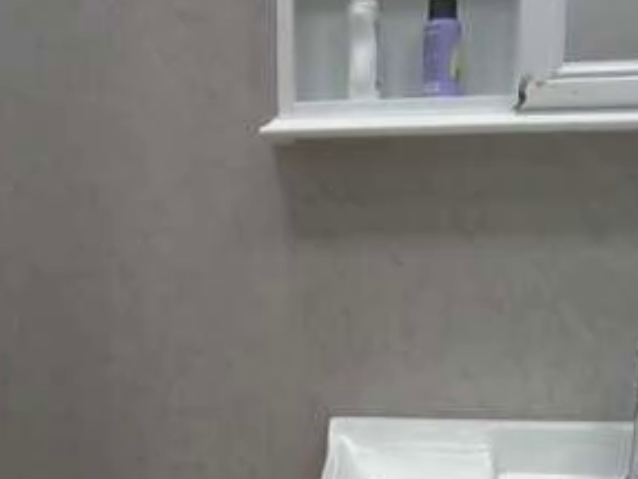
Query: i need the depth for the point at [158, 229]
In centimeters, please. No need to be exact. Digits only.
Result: 118
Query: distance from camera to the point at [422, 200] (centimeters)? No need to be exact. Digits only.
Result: 116
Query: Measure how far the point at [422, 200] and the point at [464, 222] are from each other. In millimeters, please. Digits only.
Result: 61
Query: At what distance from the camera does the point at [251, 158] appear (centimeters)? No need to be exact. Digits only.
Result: 118
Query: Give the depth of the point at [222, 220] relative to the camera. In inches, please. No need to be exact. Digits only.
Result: 46
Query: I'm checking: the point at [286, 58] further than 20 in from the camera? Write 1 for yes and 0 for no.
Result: 1
